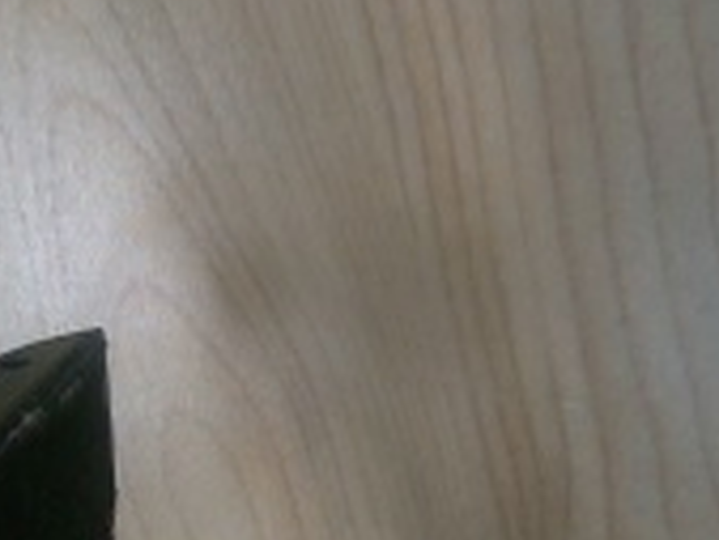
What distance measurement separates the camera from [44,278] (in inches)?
5.71

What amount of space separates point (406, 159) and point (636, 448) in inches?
2.43

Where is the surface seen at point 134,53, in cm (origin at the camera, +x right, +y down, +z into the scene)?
(-3.3, -3.2, 14.1)

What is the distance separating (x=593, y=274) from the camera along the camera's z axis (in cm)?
14.9

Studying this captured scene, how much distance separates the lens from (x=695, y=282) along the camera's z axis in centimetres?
14.9

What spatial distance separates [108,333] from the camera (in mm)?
147

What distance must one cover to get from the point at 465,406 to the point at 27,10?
90 mm

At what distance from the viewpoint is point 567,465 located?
15.3cm

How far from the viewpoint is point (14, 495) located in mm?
75

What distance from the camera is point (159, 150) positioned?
0.14 m

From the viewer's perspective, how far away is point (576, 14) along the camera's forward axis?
142 millimetres

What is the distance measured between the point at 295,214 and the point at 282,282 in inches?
0.43

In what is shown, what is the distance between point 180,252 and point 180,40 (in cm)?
3.2

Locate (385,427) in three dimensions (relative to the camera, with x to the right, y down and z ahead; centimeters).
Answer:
(0.4, 2.6, 15.1)

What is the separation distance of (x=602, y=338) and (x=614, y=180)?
0.03 meters

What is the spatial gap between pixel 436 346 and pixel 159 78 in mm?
59

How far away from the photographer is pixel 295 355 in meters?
0.15

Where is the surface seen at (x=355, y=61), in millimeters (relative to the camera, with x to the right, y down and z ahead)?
(-1, -31, 142)
